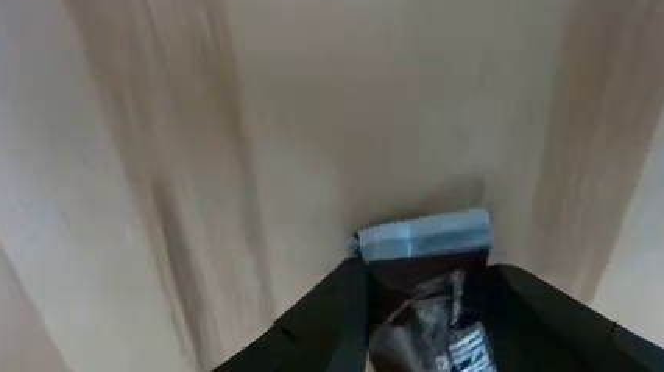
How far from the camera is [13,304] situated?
12.9cm

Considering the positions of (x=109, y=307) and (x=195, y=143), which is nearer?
(x=195, y=143)

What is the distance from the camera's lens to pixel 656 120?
8.2cm

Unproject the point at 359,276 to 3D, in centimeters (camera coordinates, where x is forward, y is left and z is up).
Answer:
(9.6, -0.5, -1.7)

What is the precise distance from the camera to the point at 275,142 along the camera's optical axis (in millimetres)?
95

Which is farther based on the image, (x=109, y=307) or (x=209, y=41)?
(x=109, y=307)

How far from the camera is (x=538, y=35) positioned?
0.256 feet

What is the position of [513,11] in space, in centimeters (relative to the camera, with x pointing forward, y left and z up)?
(7.7, -2.8, 2.7)

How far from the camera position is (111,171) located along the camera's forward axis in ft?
0.34

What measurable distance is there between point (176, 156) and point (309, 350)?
49 mm

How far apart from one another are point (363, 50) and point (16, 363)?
12.6 cm

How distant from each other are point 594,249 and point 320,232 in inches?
2.23

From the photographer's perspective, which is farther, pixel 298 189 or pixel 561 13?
pixel 298 189

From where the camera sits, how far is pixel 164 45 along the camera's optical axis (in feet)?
0.29

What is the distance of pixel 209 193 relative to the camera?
10.4 cm

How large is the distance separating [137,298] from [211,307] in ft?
0.06

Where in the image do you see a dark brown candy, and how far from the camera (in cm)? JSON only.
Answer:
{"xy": [432, 354], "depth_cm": 10.3}

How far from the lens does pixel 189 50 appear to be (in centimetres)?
8.8
